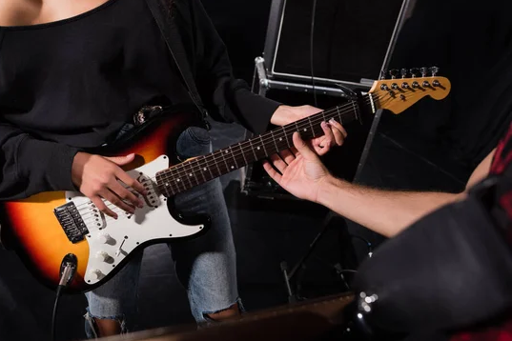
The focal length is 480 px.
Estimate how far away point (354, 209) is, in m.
0.839
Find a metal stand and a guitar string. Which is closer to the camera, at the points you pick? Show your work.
Metal stand: pixel (301, 265), depth ≈ 152.7 cm
Guitar string: pixel (248, 148), depth ≈ 98.6 cm
Depths: 98.6 < 152.7
Closer: guitar string
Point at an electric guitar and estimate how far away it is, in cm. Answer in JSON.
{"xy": [164, 177], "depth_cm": 96.7}
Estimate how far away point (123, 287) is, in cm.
99.2
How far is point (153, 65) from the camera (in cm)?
93.9
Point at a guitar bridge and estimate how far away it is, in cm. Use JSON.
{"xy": [71, 222], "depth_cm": 95.8}
